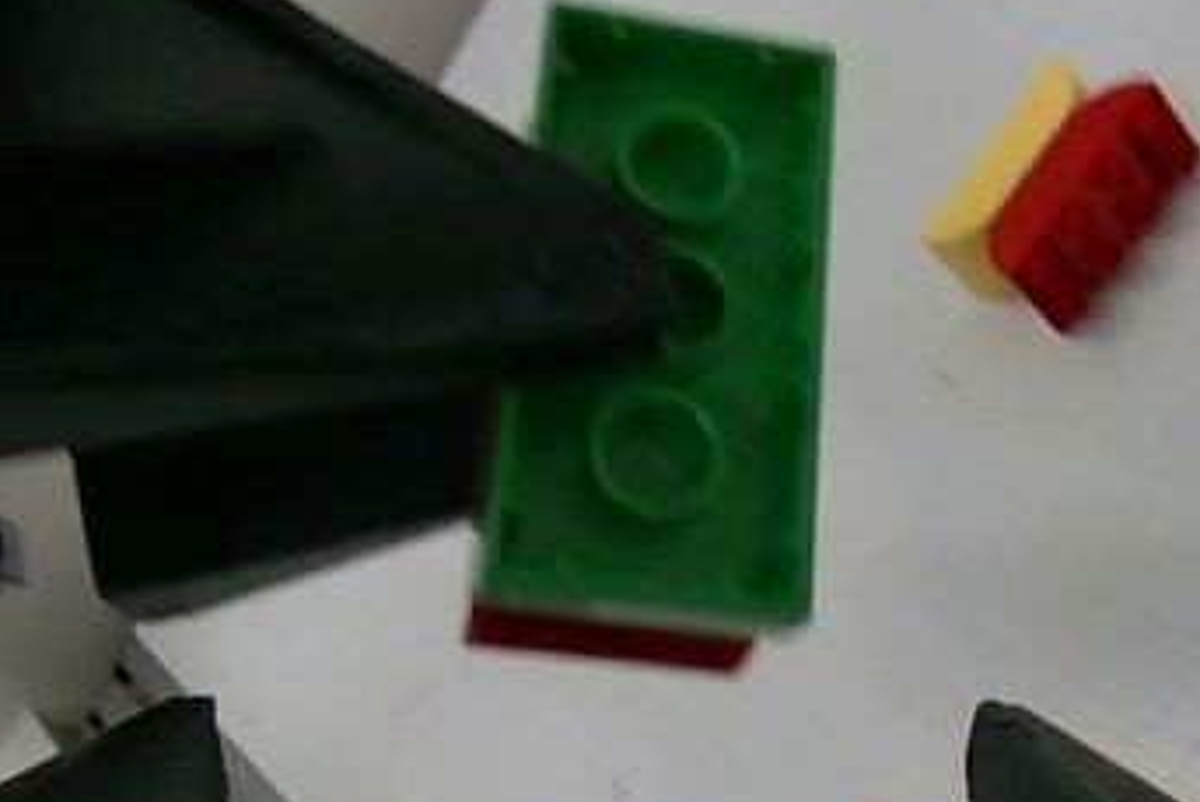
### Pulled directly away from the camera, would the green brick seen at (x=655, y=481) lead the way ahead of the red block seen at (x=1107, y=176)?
no

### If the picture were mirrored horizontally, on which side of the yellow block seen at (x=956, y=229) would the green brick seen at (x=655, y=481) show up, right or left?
right

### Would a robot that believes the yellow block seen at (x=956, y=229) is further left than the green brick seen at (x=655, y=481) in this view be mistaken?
yes

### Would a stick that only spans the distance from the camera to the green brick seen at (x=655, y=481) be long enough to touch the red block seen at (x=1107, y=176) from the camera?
no

